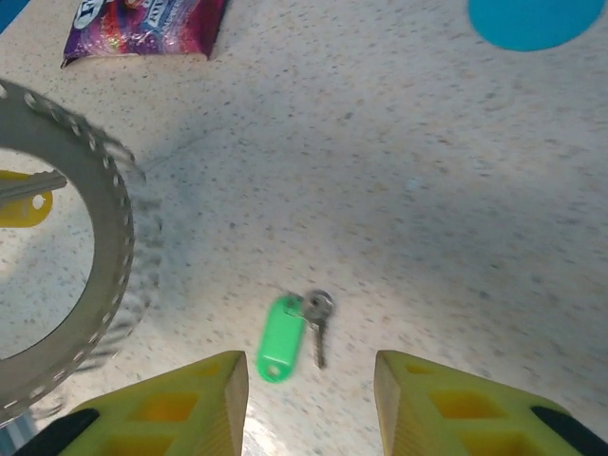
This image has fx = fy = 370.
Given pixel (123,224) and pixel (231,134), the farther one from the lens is pixel (231,134).
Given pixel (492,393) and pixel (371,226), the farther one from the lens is pixel (371,226).
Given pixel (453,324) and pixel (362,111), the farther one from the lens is pixel (362,111).
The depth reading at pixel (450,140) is 219 millimeters.
